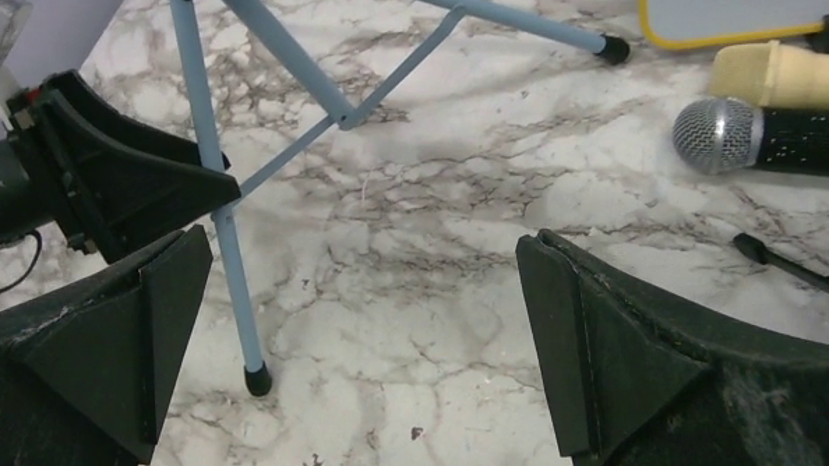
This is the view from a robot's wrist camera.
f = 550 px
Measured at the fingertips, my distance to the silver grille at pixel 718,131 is 28.4 cm.
